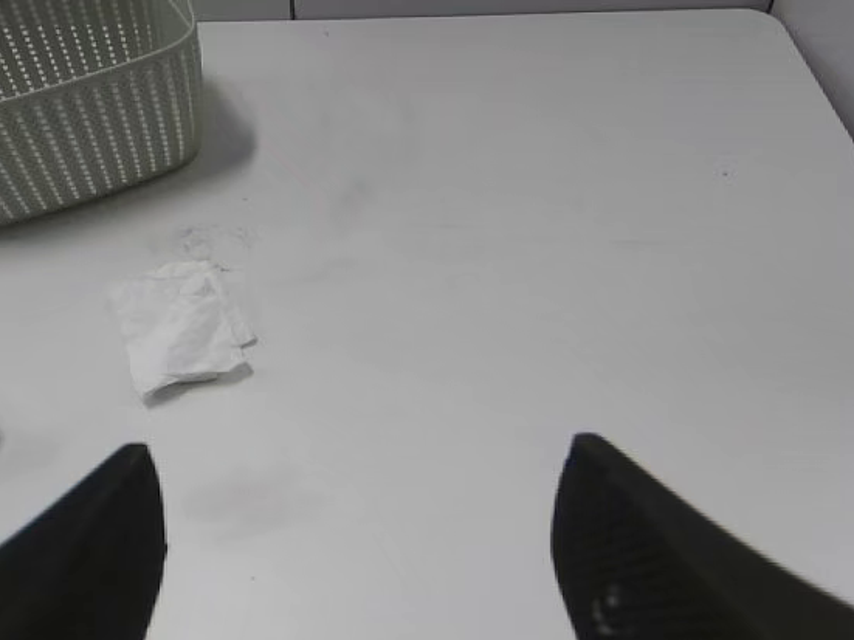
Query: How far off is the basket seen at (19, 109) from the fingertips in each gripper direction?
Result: left 183 mm, up 16 mm and forward 346 mm
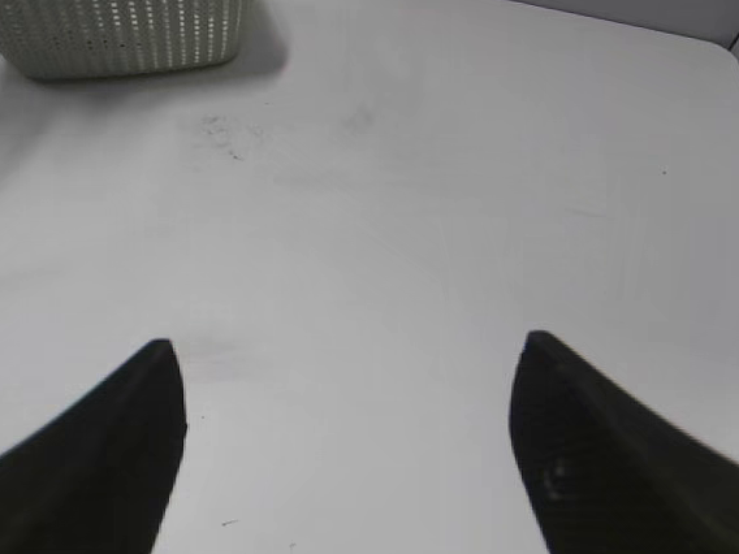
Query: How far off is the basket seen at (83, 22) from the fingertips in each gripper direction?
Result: left 176 mm, up 36 mm and forward 369 mm
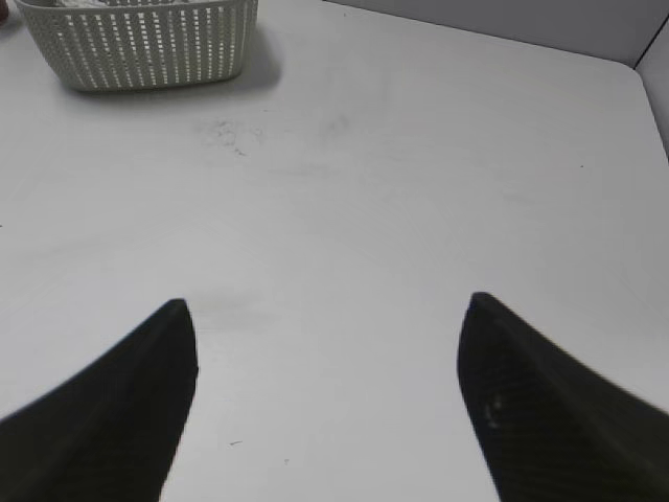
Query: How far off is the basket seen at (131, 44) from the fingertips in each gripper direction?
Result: left 164 mm, up 36 mm and forward 373 mm
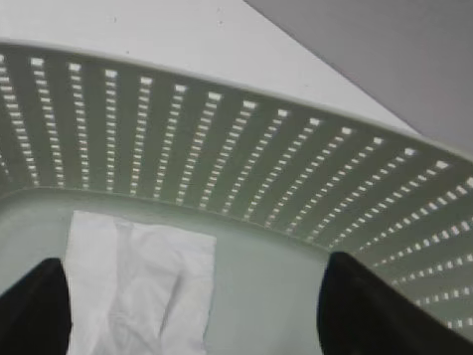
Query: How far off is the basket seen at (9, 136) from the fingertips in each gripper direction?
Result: left 69 mm, up 18 mm and forward 78 mm
